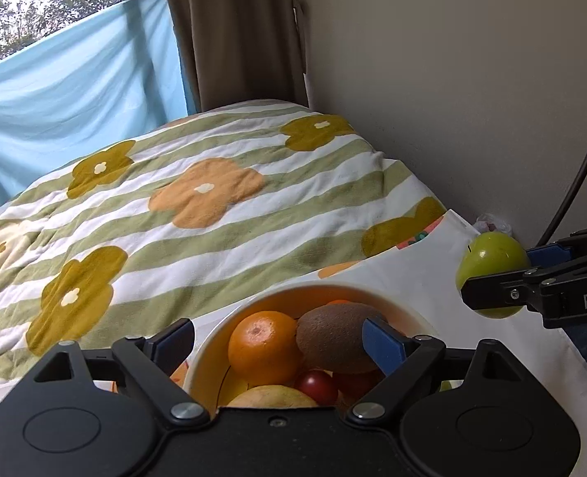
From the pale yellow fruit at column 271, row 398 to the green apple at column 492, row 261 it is 150 millimetres.
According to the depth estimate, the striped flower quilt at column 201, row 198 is 716 millimetres from the camera.
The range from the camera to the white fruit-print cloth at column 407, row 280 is 296 millimetres.
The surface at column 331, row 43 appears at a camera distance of 1007 millimetres.
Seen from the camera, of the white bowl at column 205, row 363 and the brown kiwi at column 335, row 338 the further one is the white bowl.
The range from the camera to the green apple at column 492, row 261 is 152 millimetres.
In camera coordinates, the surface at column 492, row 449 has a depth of 41 millimetres.
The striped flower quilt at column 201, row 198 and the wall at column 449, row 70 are 724 millimetres apart.
